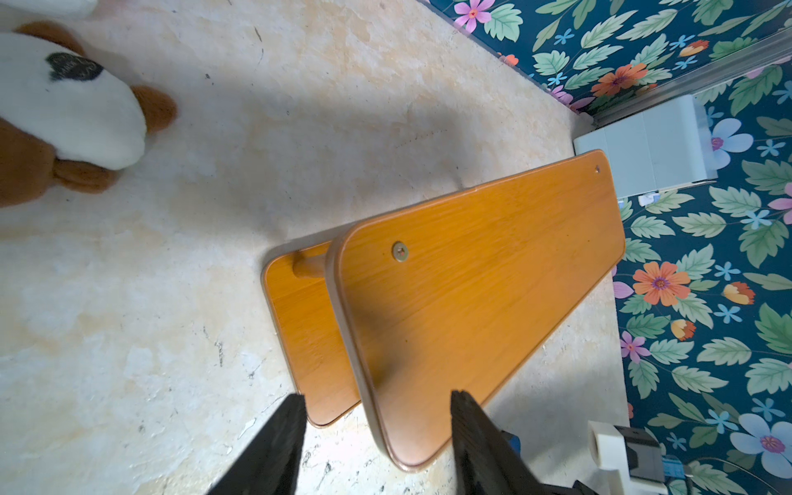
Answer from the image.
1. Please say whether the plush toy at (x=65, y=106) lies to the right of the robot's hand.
No.
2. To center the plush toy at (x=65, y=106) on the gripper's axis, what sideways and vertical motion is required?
0.166 meters left, 0.086 meters up.
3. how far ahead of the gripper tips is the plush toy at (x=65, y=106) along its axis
0.098 meters.
